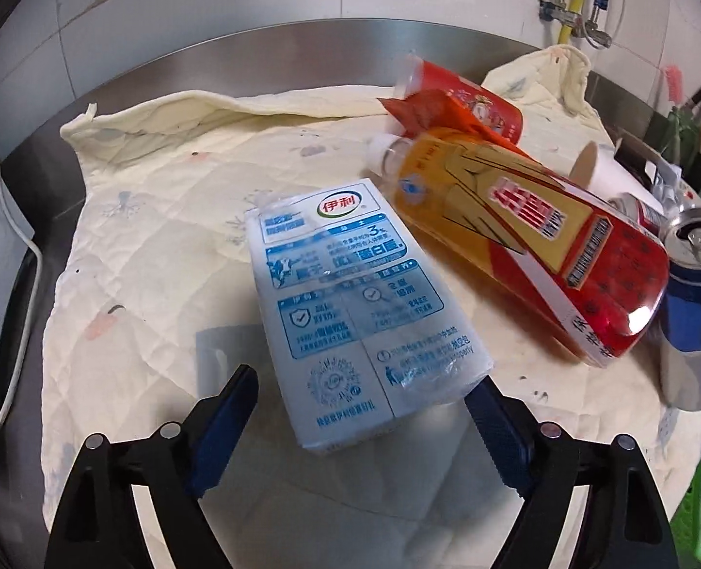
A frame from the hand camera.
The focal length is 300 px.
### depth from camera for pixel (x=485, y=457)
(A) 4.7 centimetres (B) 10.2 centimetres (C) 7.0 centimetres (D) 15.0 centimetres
B

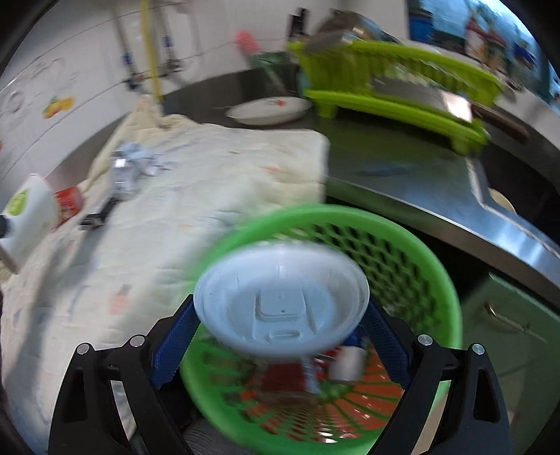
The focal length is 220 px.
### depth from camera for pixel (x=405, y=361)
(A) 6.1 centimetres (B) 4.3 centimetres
A

